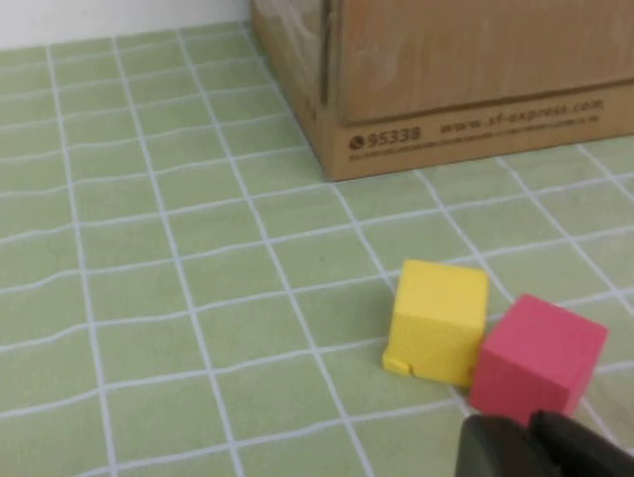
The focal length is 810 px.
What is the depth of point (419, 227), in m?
0.434
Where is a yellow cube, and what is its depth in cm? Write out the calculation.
Position in the image: (442, 300)
Opposite edges: (427, 376), (449, 266)
Apparent span = sqrt((449 - 427)**2 + (376 - 266)**2) = 112 px
Real span ~ 4.9 cm
Distance = focal length * real span / apparent span = 810 * 4.9 / 112 = 35.4 cm
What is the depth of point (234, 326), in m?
0.388
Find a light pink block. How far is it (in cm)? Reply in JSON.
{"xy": [541, 354], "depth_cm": 31.5}
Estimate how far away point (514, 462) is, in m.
0.094
